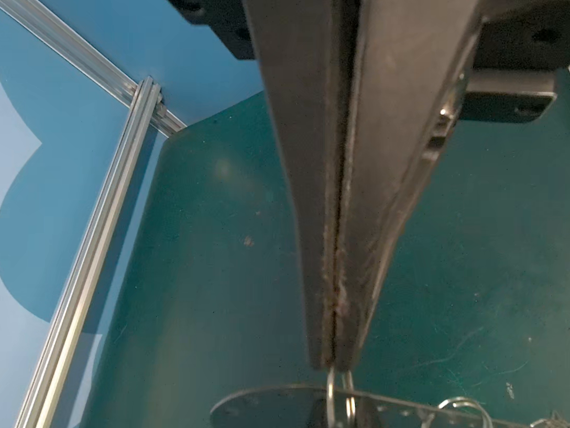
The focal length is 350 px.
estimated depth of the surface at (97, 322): 60.6 cm
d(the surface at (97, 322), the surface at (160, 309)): 11.5 cm
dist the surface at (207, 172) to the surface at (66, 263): 24.8 cm
